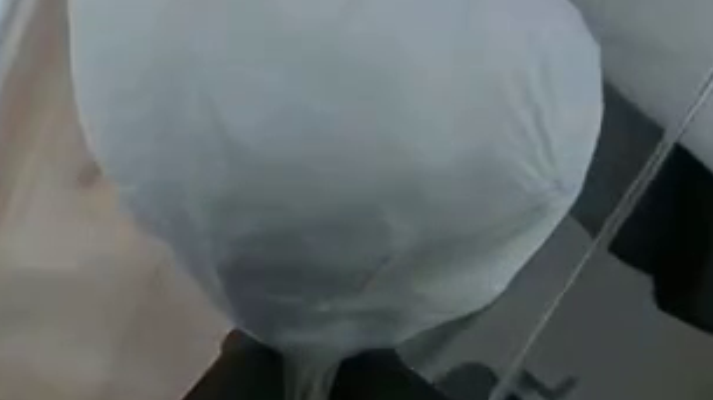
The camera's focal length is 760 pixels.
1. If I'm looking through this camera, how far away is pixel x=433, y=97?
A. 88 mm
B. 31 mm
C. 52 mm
A
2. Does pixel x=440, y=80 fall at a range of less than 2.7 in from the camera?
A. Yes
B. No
B
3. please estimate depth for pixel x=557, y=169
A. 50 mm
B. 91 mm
B
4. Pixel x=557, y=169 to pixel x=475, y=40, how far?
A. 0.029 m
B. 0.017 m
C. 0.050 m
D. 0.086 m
B
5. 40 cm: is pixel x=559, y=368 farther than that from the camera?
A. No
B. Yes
B
